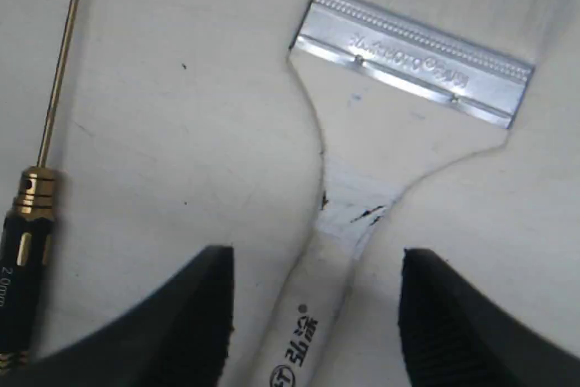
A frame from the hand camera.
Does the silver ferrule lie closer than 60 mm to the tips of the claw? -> no
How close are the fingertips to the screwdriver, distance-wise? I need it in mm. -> around 129 mm
